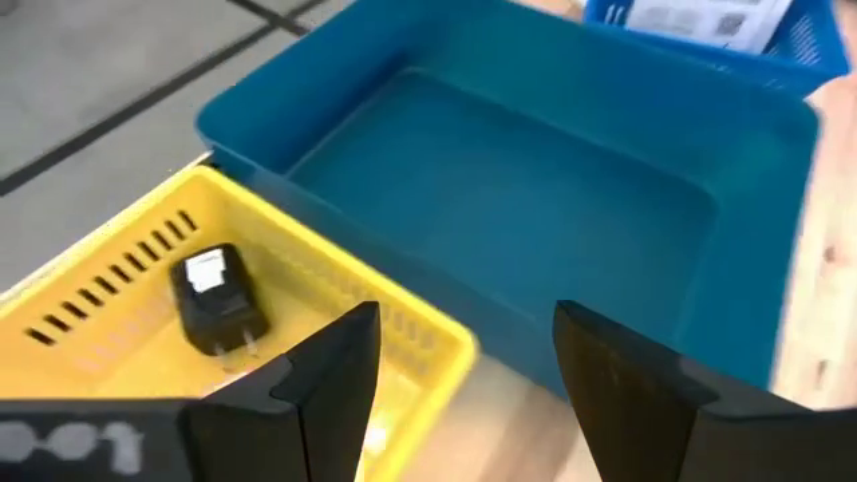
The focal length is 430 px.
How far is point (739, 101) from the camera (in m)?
0.227
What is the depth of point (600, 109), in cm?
27.3
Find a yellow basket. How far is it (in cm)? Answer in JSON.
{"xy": [121, 268], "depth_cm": 18.5}
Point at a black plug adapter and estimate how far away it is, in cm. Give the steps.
Position in the image: (214, 301)
Edges: (196, 254), (235, 348)
Span in pixels = sqrt((235 - 196)^2 + (348 - 254)^2) = 102 px
True span ≈ 4.6 cm
Depth = focal length * true span / span in pixels = 430 * 4.6 / 102 = 19.4 cm
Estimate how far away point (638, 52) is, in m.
0.239
